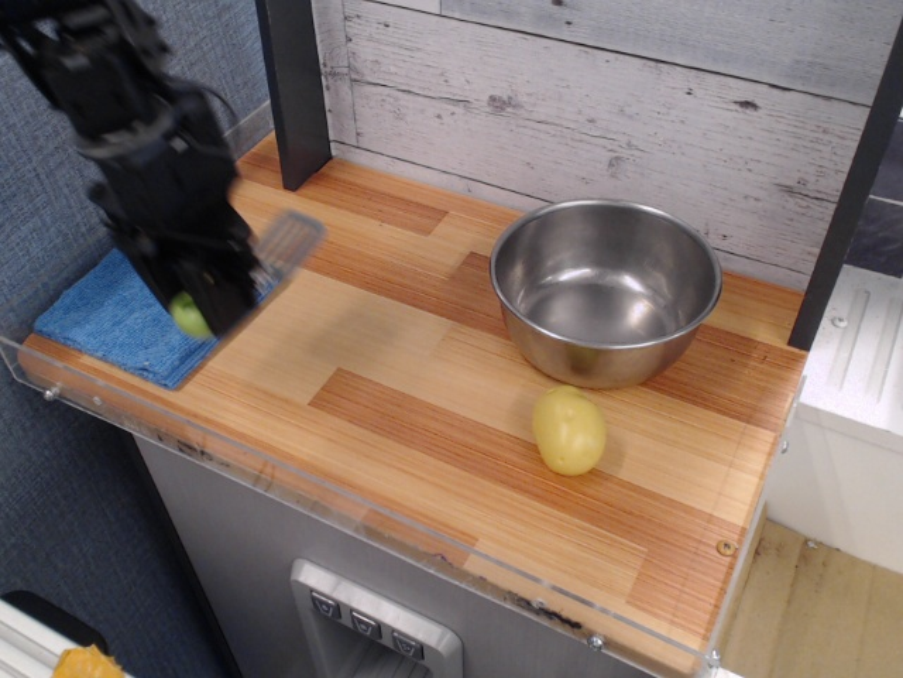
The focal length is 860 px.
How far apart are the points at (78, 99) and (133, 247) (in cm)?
8.3
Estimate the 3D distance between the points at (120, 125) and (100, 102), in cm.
1.1
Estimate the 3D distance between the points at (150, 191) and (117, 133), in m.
0.03
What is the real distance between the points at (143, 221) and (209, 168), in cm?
3.6
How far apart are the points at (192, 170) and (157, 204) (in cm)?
2.2
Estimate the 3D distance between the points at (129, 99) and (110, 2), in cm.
3.8
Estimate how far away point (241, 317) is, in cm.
41.5
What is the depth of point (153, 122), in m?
0.34
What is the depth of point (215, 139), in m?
0.37
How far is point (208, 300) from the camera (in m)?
0.39
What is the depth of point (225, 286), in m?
0.39
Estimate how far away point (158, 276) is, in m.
0.41
